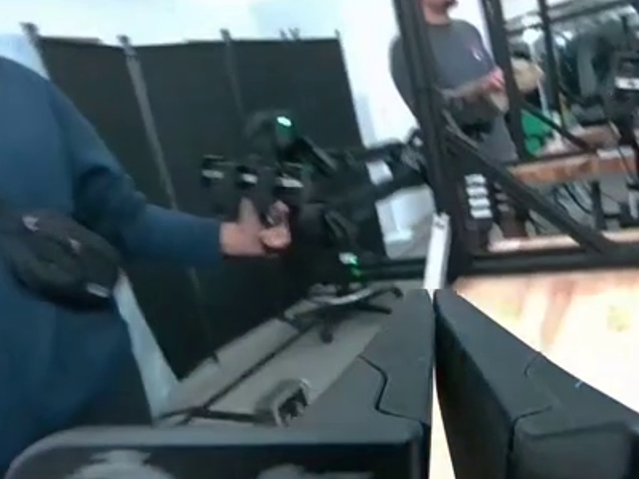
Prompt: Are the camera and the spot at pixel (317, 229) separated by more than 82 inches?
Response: no

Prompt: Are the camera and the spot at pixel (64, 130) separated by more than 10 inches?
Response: yes

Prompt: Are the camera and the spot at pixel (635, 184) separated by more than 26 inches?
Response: yes

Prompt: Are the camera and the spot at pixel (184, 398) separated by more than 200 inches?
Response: no

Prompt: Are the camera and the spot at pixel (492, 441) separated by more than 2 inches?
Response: yes

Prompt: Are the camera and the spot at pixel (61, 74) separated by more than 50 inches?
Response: yes

